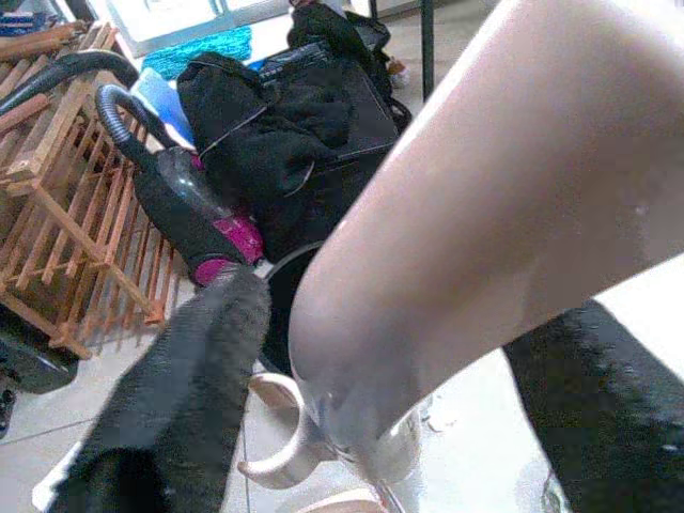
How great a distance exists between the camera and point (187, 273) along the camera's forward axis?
3.453ft

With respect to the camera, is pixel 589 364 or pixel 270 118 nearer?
pixel 589 364

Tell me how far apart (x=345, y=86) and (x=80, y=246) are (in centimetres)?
67.0

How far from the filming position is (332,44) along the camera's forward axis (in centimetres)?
113.8

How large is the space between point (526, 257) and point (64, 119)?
2.801 ft

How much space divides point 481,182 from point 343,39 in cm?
120.3

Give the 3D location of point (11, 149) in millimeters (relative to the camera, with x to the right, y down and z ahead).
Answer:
(-530, -166, 690)

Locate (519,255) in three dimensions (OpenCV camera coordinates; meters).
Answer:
(0.025, 0.000, 0.062)

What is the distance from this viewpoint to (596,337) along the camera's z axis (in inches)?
2.68

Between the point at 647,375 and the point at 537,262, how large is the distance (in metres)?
0.022

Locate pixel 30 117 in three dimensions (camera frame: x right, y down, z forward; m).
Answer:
(-0.530, -0.231, 0.732)

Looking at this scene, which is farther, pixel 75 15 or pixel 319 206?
pixel 75 15

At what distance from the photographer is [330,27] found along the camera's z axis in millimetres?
1131

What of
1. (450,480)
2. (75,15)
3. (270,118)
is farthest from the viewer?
(75,15)

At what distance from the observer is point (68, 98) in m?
0.770

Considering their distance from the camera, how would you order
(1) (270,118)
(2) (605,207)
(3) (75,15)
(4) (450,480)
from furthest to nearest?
(3) (75,15)
(1) (270,118)
(4) (450,480)
(2) (605,207)

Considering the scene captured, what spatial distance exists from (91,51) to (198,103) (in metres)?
0.209

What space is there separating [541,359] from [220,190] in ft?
2.891

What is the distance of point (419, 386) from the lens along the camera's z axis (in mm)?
72

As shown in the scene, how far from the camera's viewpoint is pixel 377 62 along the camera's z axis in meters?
1.258

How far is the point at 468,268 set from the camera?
0.063 metres

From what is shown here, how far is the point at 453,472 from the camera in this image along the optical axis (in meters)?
0.681

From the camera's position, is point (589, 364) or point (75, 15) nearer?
point (589, 364)
